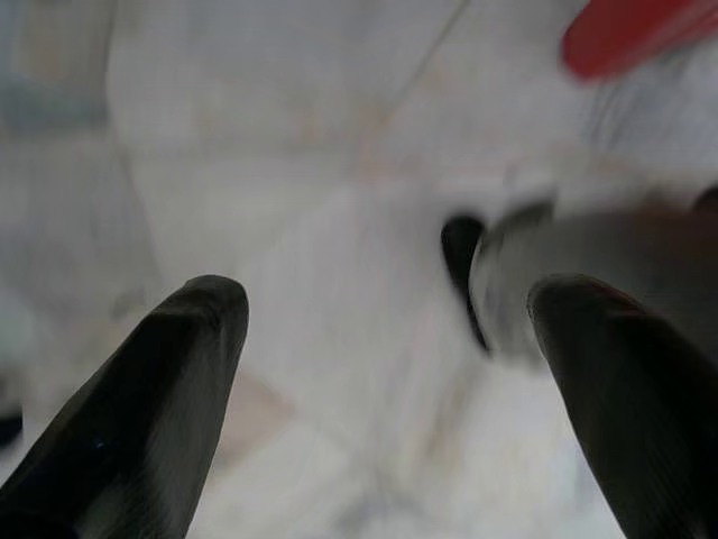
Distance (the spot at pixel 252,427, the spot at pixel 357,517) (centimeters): 20.4
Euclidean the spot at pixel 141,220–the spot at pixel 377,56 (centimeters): 38.5
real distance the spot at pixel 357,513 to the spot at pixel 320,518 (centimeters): 5.8
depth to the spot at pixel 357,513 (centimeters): 67.7
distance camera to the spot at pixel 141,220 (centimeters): 63.3
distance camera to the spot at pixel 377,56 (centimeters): 56.5
